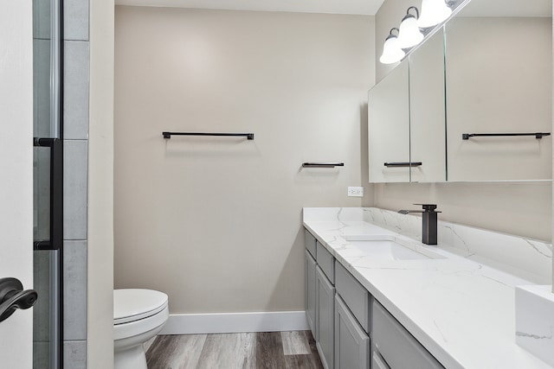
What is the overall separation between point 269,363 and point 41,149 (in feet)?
5.64

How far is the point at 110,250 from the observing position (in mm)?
1163

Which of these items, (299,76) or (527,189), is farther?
(299,76)

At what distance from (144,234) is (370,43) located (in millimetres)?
2348

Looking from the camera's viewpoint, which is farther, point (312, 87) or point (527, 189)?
point (312, 87)

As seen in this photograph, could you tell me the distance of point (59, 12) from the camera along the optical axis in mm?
989

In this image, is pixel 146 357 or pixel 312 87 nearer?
pixel 146 357

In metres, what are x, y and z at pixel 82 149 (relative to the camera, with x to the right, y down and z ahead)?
(-0.66, -0.12, 1.01)

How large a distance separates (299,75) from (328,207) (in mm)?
1085

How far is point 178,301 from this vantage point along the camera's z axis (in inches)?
90.6

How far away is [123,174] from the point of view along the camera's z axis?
7.50ft

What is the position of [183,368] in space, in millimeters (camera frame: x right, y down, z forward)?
(-577, 1144, 1853)

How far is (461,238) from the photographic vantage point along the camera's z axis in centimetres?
134

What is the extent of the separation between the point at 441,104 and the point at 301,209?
128cm

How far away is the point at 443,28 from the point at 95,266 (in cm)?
175

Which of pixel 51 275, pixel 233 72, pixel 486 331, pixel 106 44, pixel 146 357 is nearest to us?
pixel 486 331

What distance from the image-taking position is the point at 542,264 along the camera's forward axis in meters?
0.96

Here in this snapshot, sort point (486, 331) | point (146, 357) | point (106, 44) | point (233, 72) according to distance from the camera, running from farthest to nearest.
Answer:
point (233, 72) → point (146, 357) → point (106, 44) → point (486, 331)

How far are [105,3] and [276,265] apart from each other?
1.93 m

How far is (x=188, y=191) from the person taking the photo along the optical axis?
2.33 metres

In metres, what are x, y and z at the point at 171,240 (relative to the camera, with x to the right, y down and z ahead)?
(-0.82, 0.44, 2.31)

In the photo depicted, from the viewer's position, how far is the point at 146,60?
7.55 feet

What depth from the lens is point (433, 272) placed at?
101cm
